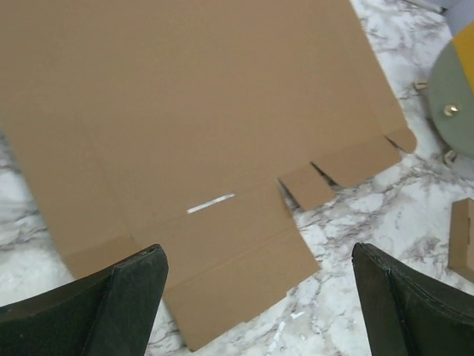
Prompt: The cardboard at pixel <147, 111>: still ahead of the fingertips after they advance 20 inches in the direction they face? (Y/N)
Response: N

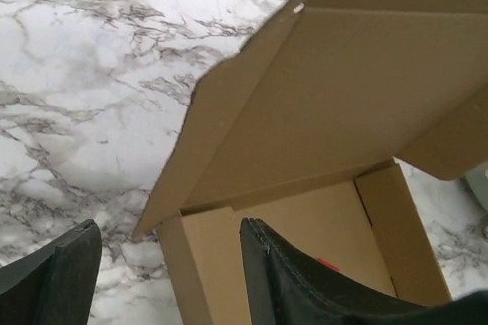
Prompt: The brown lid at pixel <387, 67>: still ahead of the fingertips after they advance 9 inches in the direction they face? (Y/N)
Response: N

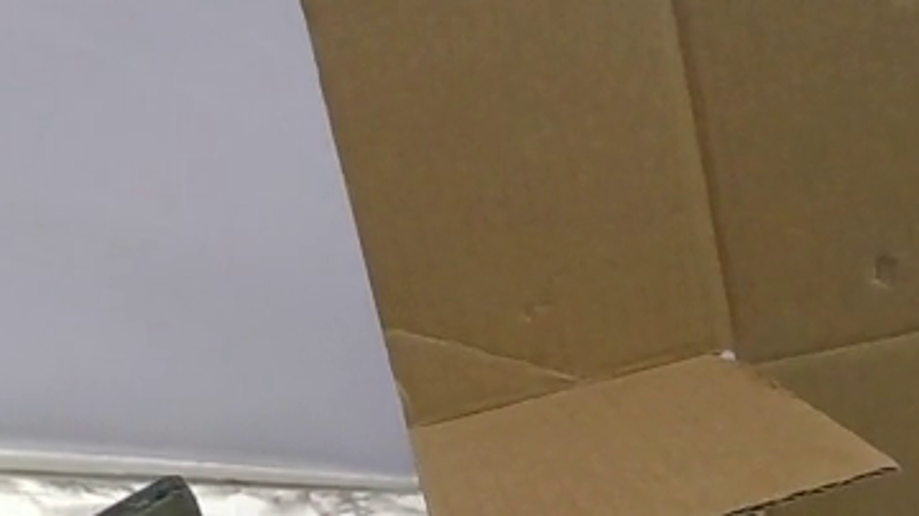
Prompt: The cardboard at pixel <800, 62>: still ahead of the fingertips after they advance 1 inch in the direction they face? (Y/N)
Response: Y

